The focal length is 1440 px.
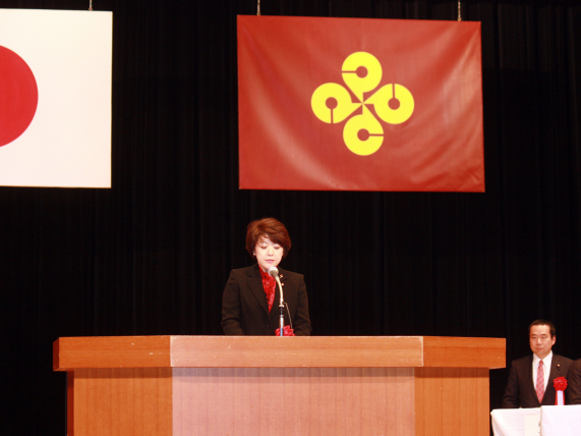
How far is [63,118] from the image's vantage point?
782cm

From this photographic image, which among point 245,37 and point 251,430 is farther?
point 245,37

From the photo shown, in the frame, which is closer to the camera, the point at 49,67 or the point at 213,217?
the point at 49,67

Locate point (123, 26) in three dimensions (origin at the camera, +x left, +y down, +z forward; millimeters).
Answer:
(1164, -1331, 10038)

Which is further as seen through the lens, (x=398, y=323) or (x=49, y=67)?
(x=398, y=323)

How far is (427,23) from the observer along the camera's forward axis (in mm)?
8347

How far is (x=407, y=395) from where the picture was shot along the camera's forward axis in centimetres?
401

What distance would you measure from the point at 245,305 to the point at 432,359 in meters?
2.18

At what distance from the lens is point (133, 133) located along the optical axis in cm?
990

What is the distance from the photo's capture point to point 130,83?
9976 mm

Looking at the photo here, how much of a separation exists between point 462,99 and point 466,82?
0.11 m

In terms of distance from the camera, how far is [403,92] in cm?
829

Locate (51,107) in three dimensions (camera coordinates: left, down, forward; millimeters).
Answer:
(1302, -601, 7832)

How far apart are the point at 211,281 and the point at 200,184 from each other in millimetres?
678

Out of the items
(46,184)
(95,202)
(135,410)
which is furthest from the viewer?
(95,202)

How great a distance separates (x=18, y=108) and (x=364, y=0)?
3597 millimetres

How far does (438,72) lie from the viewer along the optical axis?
8315 mm

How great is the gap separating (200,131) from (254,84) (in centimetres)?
198

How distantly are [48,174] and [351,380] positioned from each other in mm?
4015

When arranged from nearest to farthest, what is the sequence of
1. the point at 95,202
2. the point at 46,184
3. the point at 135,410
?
the point at 135,410, the point at 46,184, the point at 95,202

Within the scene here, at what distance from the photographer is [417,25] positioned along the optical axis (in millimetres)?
8332

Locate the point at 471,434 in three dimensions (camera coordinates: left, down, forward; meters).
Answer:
(-0.51, 0.61, 4.04)

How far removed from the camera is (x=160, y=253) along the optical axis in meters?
9.76
